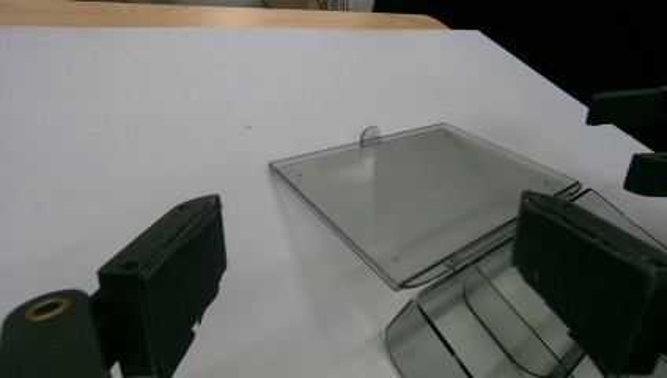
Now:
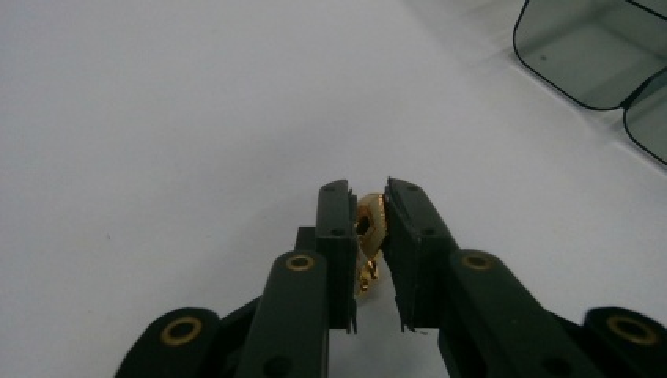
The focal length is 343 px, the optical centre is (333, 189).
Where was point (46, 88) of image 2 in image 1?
out of view
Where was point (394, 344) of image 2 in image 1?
out of view
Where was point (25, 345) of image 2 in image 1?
out of view
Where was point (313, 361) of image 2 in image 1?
on the gripper
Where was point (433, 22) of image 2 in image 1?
[315, 281]
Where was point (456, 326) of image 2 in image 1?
on the gripper
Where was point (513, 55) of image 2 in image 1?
[386, 342]
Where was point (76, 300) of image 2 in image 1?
out of view
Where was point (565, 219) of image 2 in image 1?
out of view
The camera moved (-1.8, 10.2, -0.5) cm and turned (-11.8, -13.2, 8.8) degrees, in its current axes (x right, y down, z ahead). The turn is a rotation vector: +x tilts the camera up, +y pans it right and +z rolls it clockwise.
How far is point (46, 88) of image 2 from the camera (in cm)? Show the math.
In image 1: out of view, so can't triangulate
Estimated depth ≈ 16.9 cm
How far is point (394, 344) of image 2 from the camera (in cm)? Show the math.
In image 1: out of view, so can't triangulate
Estimated depth ≈ 10.6 cm
